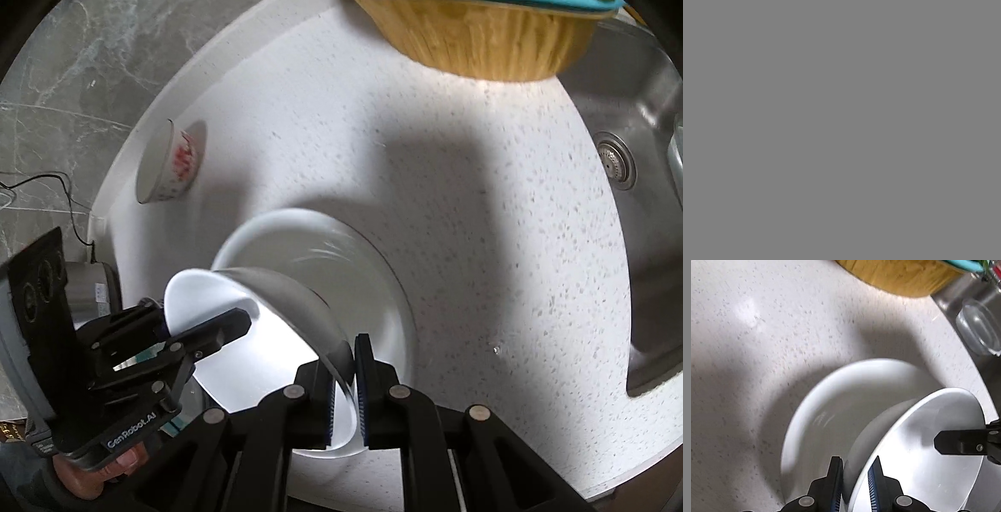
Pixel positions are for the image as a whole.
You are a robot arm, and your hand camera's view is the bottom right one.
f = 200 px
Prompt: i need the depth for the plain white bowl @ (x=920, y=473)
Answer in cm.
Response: 15.7 cm

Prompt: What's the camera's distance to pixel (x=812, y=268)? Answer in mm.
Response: 210 mm

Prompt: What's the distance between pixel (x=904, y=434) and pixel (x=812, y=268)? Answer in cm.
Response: 20.8 cm

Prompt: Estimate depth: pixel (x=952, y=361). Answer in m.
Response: 0.254 m

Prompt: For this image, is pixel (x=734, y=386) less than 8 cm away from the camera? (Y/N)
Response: N

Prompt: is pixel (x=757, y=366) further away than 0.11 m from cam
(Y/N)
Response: Y

